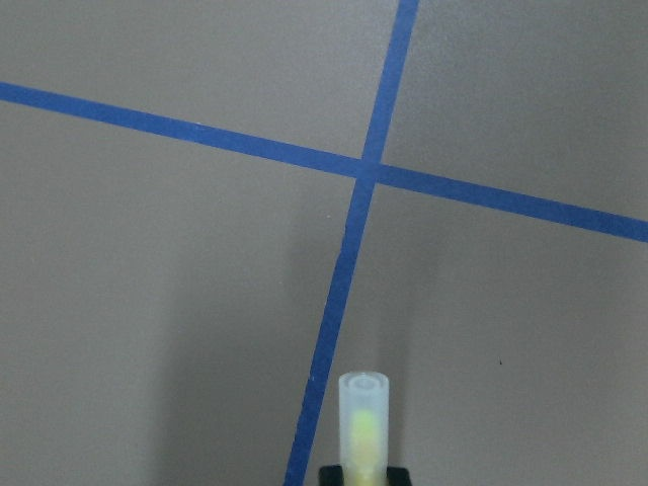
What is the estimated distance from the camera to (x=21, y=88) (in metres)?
0.26

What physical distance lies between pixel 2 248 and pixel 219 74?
15.5 centimetres

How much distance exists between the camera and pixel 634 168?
0.23m

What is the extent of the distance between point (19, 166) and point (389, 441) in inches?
9.81

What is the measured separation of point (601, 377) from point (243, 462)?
186 millimetres

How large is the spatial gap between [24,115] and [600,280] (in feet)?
1.04

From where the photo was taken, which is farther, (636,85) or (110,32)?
(110,32)

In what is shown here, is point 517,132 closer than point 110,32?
Yes

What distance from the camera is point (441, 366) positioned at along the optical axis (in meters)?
0.24

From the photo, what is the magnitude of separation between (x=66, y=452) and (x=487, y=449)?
224 millimetres

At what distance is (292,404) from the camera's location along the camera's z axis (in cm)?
24.3

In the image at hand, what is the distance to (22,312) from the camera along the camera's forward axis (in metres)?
0.26

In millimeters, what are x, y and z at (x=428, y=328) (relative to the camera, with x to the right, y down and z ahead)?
(53, 44, 237)

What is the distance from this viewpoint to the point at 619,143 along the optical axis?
0.752 feet

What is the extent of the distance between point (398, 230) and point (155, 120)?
0.14m

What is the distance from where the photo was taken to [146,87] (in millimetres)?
253

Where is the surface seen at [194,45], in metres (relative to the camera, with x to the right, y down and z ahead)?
(-0.069, -0.105, 0.250)

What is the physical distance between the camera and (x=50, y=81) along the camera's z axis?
25.8 centimetres

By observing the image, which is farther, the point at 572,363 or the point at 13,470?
the point at 13,470

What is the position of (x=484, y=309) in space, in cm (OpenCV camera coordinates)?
(8.0, 3.4, 23.4)

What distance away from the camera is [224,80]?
24.9cm
